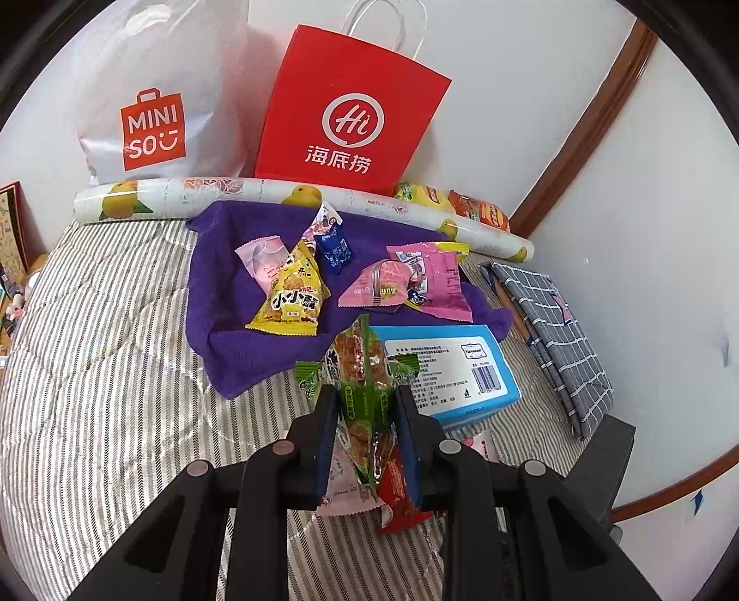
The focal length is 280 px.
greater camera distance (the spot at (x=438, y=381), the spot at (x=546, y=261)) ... the spot at (x=546, y=261)
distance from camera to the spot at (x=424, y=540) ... 17.6 cm
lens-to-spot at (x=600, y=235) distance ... 49.6 cm
